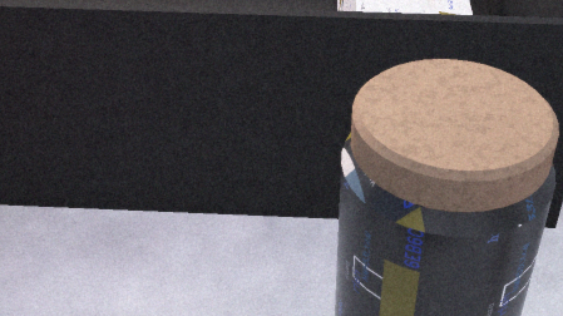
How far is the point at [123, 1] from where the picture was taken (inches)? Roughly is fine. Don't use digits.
Twenty-four inches

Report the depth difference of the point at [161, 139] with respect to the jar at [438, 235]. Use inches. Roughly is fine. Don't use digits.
Seven inches

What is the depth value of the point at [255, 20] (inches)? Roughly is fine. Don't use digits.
Thirteen inches

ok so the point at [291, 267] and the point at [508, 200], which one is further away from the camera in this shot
The point at [291, 267]

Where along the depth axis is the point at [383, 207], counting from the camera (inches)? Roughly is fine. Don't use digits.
Nine inches

